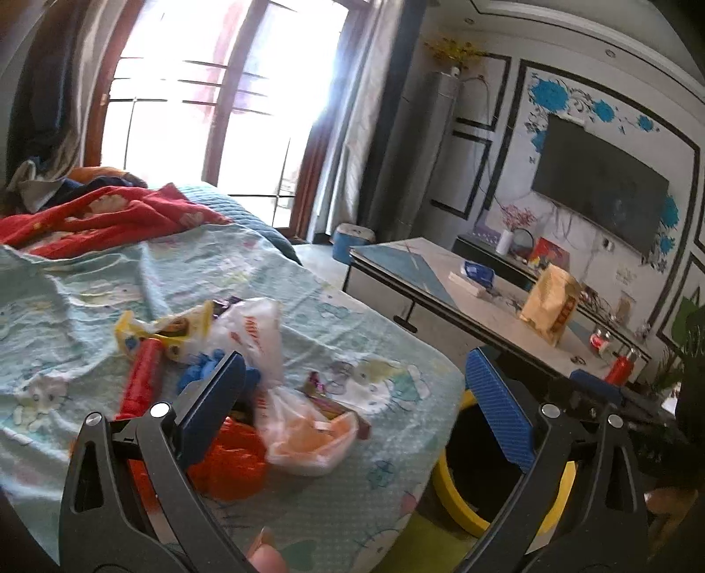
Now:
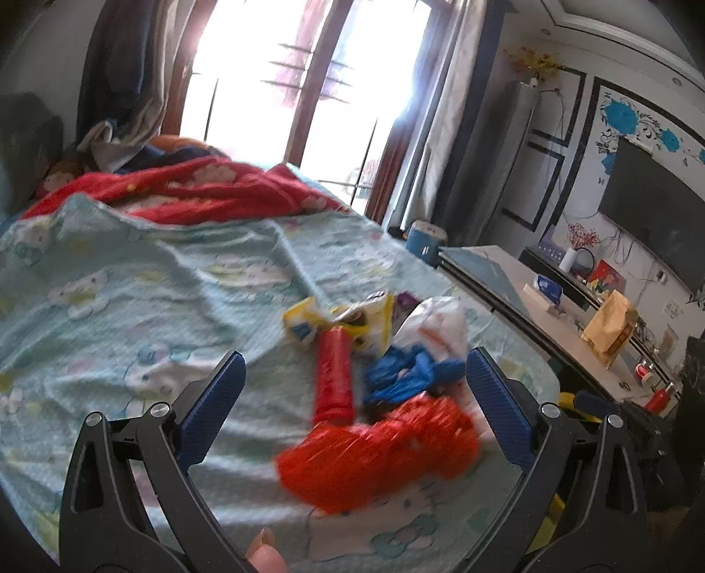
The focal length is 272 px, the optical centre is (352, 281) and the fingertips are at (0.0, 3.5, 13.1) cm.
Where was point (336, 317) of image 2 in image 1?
[156, 328]
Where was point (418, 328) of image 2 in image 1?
[229, 333]
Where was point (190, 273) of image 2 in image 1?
[63, 300]
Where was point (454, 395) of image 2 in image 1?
[251, 405]
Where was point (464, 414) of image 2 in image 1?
[249, 428]
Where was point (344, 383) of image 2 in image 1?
[138, 391]
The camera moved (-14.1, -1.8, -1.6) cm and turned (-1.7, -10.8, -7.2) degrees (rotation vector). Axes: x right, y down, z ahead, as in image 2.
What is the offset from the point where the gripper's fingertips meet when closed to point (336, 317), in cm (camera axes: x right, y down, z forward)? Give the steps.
Match in image 1: (156, 328)
Lens distortion: too large to triangulate
Depth ~ 27.2 cm
Right of the camera = (x - centre x) * depth / focal length = (336 - 352) * 27.2 / 272 = -1.6 cm
Down from the camera = (y - centre y) * depth / focal length = (317 - 281) * 27.2 / 272 = 3.6 cm
Offset = (right, down, depth) - fingertips = (-1.6, 3.6, 27.2) - (0.0, 3.5, 13.1) = (-1.6, 0.1, 14.1) cm
Is that point where the fingertips would close? no
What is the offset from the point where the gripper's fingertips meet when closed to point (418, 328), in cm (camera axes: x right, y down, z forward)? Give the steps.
Match in image 1: (229, 333)
Lens distortion: too large to triangulate
Depth ~ 25.4 cm
Right of the camera ~ 6.3 cm
Down from the camera ~ 4.5 cm
Offset = (right, down, depth) - fingertips = (6.3, 4.5, 25.4) - (0.0, 3.5, 13.1) = (6.3, 1.0, 12.3) cm
Is that point where the fingertips would close? no
